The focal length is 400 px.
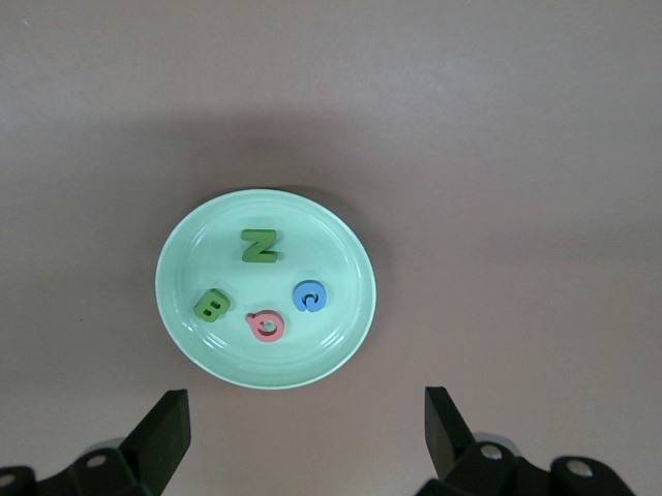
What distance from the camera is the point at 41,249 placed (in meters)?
0.374

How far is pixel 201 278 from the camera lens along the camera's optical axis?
0.379 metres

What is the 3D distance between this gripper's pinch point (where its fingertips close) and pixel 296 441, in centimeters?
32.6

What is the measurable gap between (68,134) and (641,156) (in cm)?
49.5

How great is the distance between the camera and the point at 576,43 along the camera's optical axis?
0.316 m

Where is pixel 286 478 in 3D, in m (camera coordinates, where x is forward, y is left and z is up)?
(0.467, 0.056, -0.270)

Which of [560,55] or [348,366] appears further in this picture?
[348,366]

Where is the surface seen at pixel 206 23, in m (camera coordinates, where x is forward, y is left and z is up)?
(0.313, 0.100, 0.179)

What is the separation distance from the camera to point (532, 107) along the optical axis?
331mm

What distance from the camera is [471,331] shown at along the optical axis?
0.401 meters

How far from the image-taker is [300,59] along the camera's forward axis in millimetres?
321

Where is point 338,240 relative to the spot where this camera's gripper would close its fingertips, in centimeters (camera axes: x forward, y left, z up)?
(20.0, -1.6, 6.8)

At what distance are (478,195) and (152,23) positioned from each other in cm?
30.5

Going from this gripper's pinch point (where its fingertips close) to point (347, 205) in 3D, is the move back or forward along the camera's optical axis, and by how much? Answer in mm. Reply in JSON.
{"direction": "forward", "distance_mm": 196}

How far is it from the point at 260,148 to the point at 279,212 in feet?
0.189

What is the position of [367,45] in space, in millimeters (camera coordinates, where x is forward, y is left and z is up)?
(318, -27, 163)

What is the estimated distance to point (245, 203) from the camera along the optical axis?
0.349 meters

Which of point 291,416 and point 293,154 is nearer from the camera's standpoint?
point 293,154

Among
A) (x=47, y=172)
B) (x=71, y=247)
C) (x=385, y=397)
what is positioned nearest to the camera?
(x=47, y=172)

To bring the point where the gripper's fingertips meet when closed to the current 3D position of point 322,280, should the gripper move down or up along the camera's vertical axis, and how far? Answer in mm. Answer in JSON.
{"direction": "up", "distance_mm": 30}

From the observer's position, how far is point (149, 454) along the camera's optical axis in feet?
0.383

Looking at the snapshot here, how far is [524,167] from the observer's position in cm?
34.8

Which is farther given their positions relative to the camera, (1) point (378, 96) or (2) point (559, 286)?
(2) point (559, 286)

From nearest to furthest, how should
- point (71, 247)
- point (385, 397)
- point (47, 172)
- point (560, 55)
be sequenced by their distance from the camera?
point (560, 55)
point (47, 172)
point (71, 247)
point (385, 397)

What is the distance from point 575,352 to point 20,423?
1.985 ft

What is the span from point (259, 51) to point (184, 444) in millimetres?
290
